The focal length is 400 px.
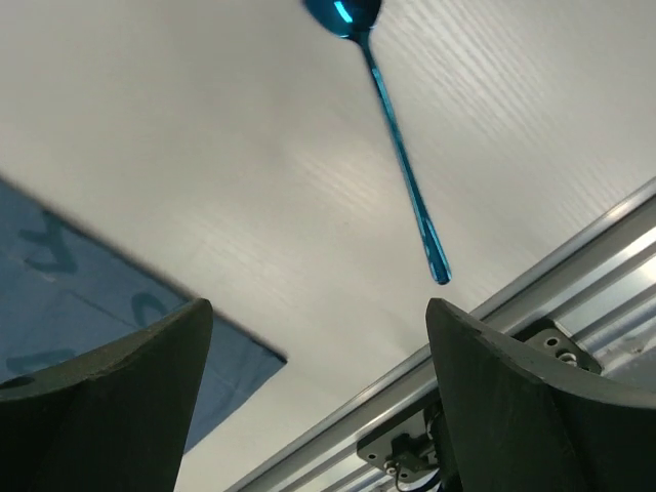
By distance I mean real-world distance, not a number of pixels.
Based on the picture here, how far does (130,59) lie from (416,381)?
28.6cm

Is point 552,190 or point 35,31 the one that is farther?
point 552,190

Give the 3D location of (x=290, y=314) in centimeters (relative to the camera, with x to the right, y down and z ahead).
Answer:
(-2.6, 4.6, 28.5)

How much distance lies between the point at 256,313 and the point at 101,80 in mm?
169

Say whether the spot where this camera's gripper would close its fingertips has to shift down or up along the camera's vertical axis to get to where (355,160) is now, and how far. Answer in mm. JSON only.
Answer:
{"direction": "up", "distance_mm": 71}

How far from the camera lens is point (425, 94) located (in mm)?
209

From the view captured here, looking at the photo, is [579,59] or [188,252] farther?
[188,252]

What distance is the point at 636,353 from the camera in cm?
29.1

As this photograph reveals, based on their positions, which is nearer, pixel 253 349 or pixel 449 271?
pixel 449 271

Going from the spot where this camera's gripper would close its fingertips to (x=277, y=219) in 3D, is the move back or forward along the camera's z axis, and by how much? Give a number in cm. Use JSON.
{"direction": "forward", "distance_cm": 9.9}

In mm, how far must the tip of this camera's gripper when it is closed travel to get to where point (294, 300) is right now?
132

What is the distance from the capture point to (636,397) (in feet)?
0.21

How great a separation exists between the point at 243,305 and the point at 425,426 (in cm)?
17.7

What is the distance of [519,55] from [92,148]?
0.771ft

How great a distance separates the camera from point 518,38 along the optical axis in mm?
195

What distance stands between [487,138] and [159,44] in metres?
0.18

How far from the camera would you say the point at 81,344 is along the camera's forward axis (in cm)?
30.3

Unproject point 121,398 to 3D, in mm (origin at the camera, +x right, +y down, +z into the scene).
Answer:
(-43, 31, 82)

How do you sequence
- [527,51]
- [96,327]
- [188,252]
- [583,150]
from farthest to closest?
[96,327] → [188,252] → [583,150] → [527,51]

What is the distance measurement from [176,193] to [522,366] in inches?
8.35

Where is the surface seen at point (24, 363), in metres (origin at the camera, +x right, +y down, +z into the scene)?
(-0.241, 0.090, 0.315)

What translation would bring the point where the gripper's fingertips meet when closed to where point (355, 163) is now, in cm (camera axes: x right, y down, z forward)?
(1.9, -6.9, 8.0)

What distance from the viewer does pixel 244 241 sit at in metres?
0.26

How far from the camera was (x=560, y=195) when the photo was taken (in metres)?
0.23

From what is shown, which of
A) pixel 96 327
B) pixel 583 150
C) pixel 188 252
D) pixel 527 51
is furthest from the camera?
pixel 96 327

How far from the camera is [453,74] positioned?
204 mm

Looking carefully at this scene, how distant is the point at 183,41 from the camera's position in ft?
0.65
